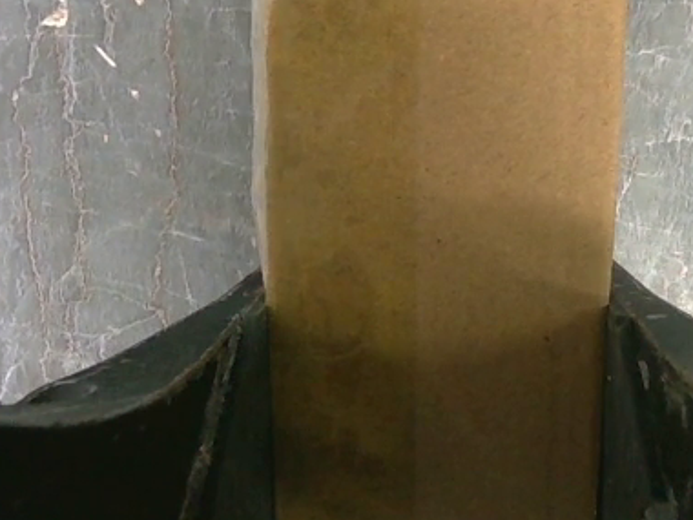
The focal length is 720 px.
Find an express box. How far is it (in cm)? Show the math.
Position in the image: (440, 146)
Endpoints: (258, 223), (613, 223)
Span in the image = 613 - 258 = 355 px
Physical span ≈ 5.1 cm
Distance from the camera = focal length · physical span / span in the image = 720 · 5.1 / 355 = 10.3 cm
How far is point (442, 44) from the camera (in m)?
0.097
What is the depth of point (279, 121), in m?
0.099
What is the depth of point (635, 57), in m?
0.186
